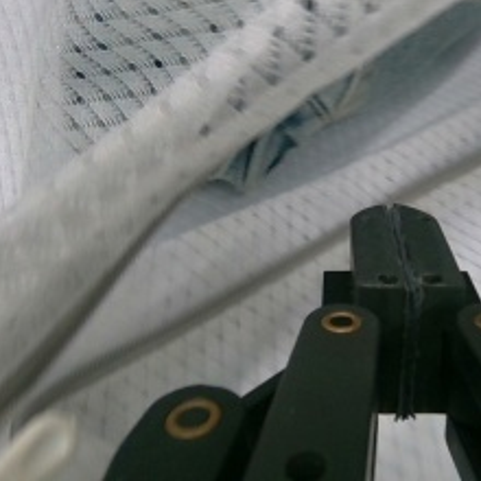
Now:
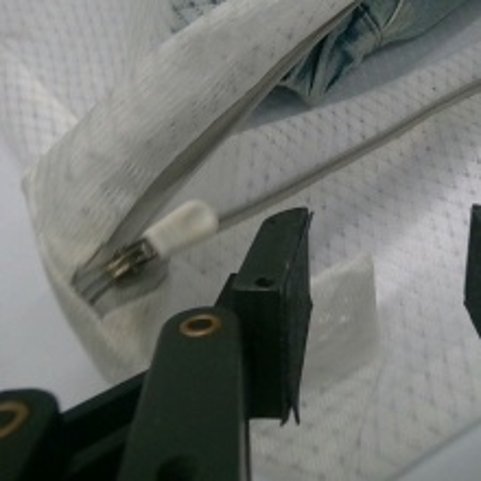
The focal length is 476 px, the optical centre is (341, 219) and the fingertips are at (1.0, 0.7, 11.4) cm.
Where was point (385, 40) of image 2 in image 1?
[336, 119]
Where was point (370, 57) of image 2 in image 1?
[319, 133]
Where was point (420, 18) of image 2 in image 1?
[377, 93]
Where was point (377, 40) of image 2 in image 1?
[325, 122]
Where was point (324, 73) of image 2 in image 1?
[262, 160]
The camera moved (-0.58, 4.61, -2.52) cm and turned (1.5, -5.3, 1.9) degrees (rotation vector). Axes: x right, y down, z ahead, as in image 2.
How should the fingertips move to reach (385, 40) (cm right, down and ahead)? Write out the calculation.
Match in image 1: (336, 119)
Lens distortion: small
Without the rotation = (336, 119) rotated by (-1.5, 5.3, -1.9) degrees = (377, 131)
Shift in y = 131 - 40 = 91 px
Pixels from centre = 131 - 219 = -88 px
Depth = (focal length * move down - pixels from centre * move ahead) / shift = (476 * 4.61 - (-88) * (-2.52)) / 91 = (2194.36 - 221.76) / 91 = 1972.6 / 91 = 21.7 cm
Right of the camera = (x - centre x) * depth / focal length = (385 - 341) * 21.7 / 476 = 2.0 cm
Down from the camera = (y - centre y) * depth / focal length = (40 - 219) * 21.7 / 476 = -8.2 cm
From the fingertips = (right, down, depth) - fingertips = (2.0, -8.2, 21.7) - (1.0, 0.7, 11.4) = (1.0, -8.9, 10.3) cm
If I closed now, would that point be between the fingertips? no
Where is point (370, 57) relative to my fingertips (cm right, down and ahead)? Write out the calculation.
Match in image 1: (319, 133)
Lens distortion: small
Without the rotation = (319, 133) rotated by (-1.5, 5.3, -1.9) degrees = (360, 146)
Shift in y = 146 - 57 = 89 px
Pixels from centre = 146 - 219 = -73 px
Depth = (focal length * move down - pixels from centre * move ahead) / shift = (476 * 4.61 - (-73) * (-2.52)) / 89 = (2194.36 - 183.96) / 89 = 2010.4 / 89 = 22.6 cm
Right of the camera = (x - centre x) * depth / focal length = (370 - 341) * 22.6 / 476 = 1.4 cm
Down from the camera = (y - centre y) * depth / focal length = (57 - 219) * 22.6 / 476 = -7.7 cm
From the fingertips = (right, down, depth) - fingertips = (1.4, -7.7, 22.6) - (1.0, 0.7, 11.4) = (0.4, -8.4, 11.2) cm
If I closed now, would that point be between the fingertips? no
